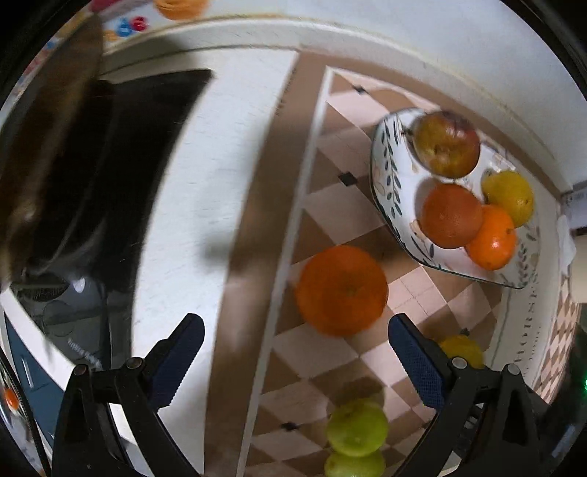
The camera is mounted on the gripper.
The nearer to the camera, of the surface at 299,150 and the surface at 376,182, is the surface at 376,182.
The estimated depth of the surface at 384,236 from the camera is 18.5 cm.
Along the camera's viewing axis, the surface at 211,141 is 18.7 cm out.
Seen from the camera, the surface at 479,329 lies at a depth of 18.2 cm.
Depth-wise, the surface at 314,100 exceeds the surface at 344,309 by 6.3 cm.
The estimated distance from the surface at 479,329 to the surface at 314,100 is 31.1 cm.
